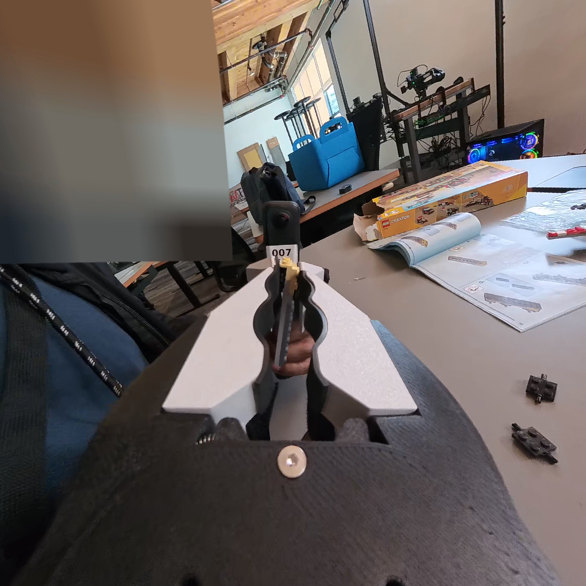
Q: 33cm — is the yellow set box located at <450, 196> closer than that to the camera? (Y/N)
A: N
Q: How far is the open instruction booklet located at <475, 269> from me, looking through this camera? Report lengths in centimetres. Digits only.
A: 34.7
Q: Does the spot at <338, 247> lie beyond 80cm of the camera? (Y/N)
A: N
